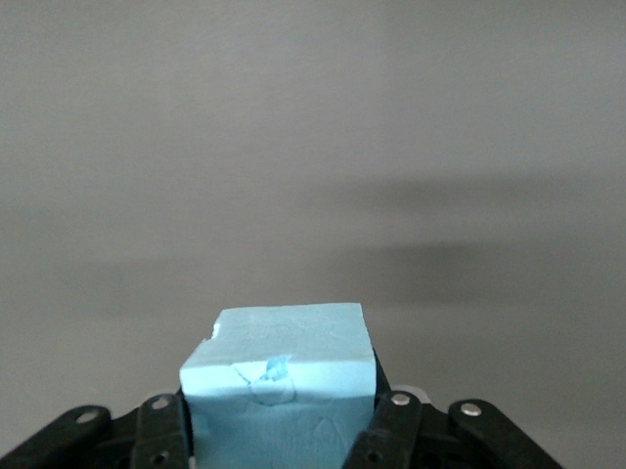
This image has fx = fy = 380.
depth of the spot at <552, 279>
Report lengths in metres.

around 0.406 m

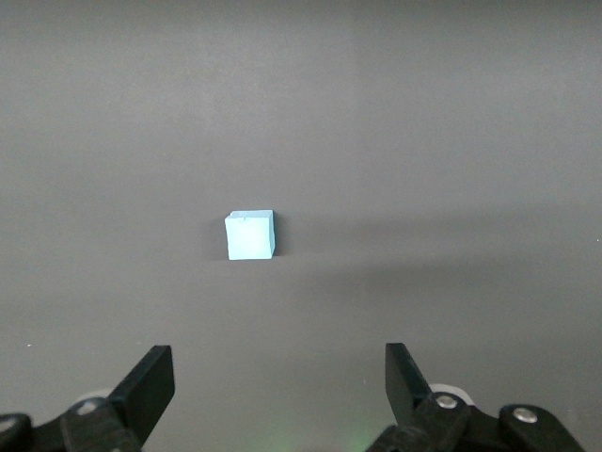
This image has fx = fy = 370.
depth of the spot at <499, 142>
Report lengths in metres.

around 0.528 m

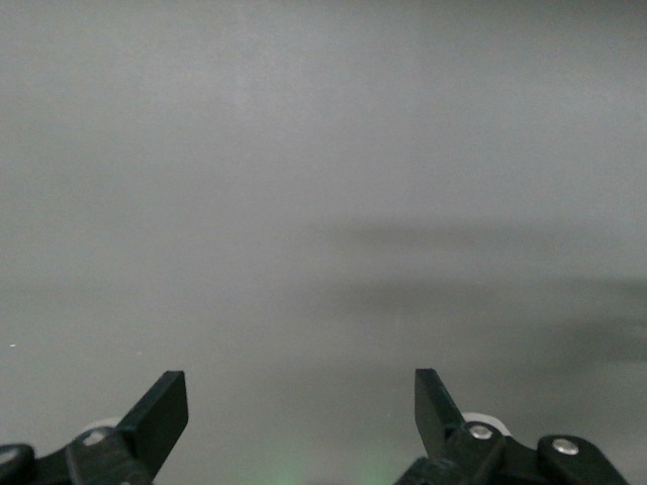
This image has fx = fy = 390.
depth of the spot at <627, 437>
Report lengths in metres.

around 0.616 m

